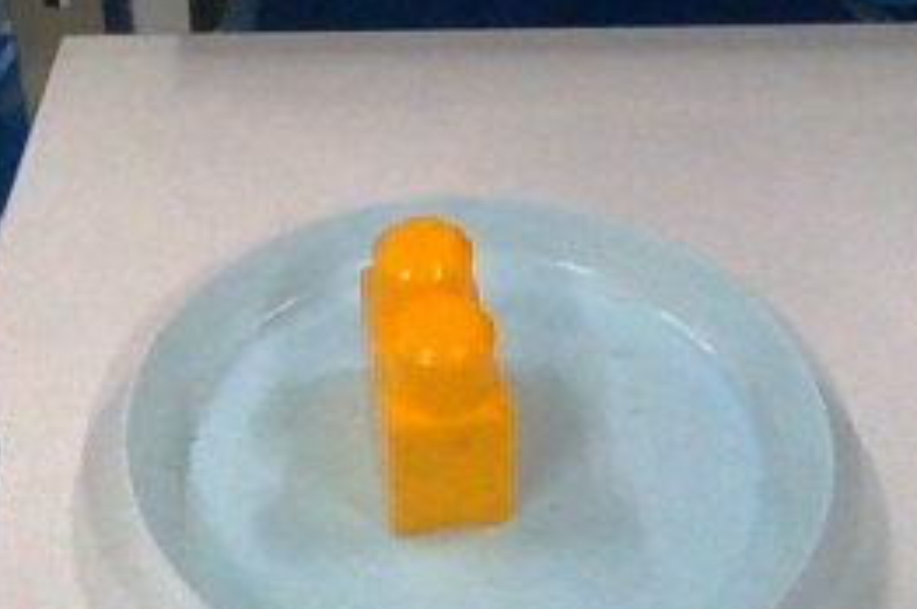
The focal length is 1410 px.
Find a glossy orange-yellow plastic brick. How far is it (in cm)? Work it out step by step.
Location: (435, 379)
Edges: (417, 218), (455, 524)
Size in the image = √((455 - 417)² + (524 - 218)²) = 308 px
Actual size ≈ 7.7 cm
Depth = focal length · actual size / size in the image = 1410 · 7.7 / 308 = 35.2 cm
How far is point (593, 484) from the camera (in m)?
0.365
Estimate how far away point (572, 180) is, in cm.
48.8
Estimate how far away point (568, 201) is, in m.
0.476
